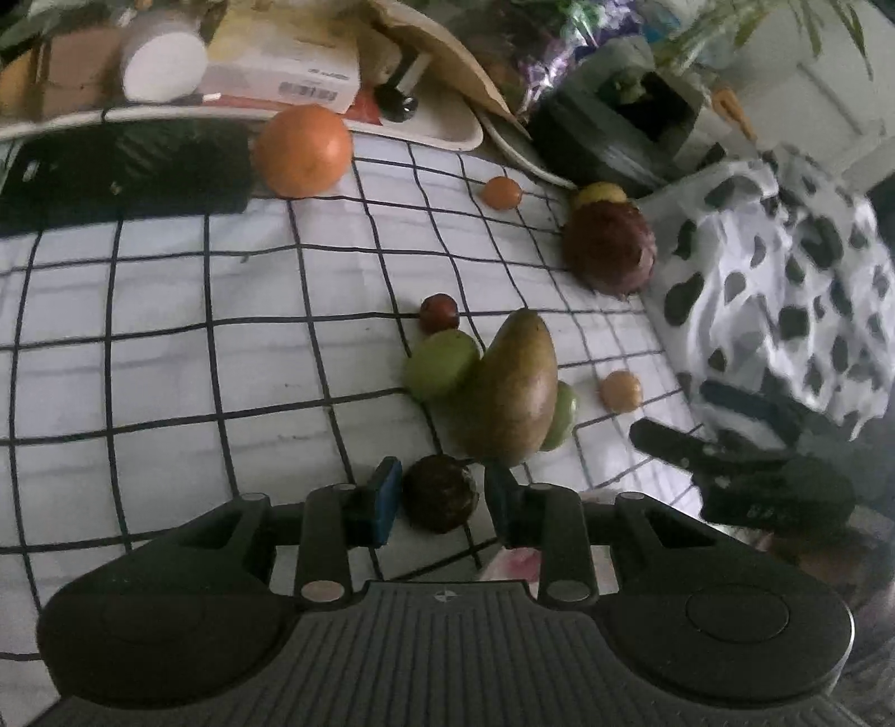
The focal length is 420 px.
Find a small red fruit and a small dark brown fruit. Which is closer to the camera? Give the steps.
Small red fruit: pixel (439, 314), depth ≈ 18.5 cm
Small dark brown fruit: pixel (441, 495), depth ≈ 14.4 cm
Comparison: 14.4 < 18.5
Closer: small dark brown fruit
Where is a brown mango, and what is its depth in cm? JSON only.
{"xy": [515, 392], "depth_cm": 15.7}
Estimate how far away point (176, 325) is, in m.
0.133
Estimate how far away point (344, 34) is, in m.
0.212
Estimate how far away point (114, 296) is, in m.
0.122
